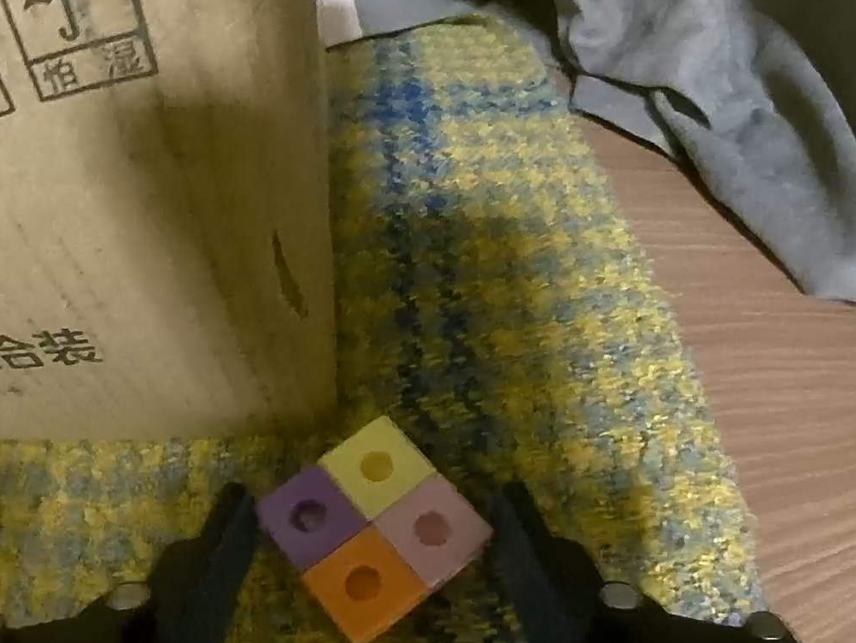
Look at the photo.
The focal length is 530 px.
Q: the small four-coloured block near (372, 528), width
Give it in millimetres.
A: I'd say 39 millimetres.
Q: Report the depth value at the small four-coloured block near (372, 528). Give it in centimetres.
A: The depth is 11.2 centimetres.
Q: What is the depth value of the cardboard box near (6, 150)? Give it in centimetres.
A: The depth is 5.7 centimetres.
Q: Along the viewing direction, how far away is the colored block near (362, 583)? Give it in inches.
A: Roughly 4.2 inches from the viewpoint.
